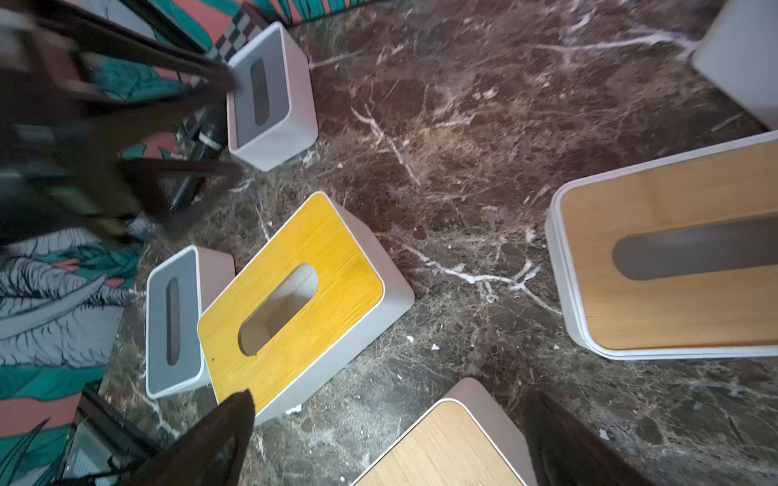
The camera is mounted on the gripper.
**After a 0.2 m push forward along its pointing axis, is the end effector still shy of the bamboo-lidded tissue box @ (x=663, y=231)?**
nope

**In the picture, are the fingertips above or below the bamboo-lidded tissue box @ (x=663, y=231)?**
below

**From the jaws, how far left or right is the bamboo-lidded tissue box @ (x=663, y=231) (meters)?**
right by 0.189 m

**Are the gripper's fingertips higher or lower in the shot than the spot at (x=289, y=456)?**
higher

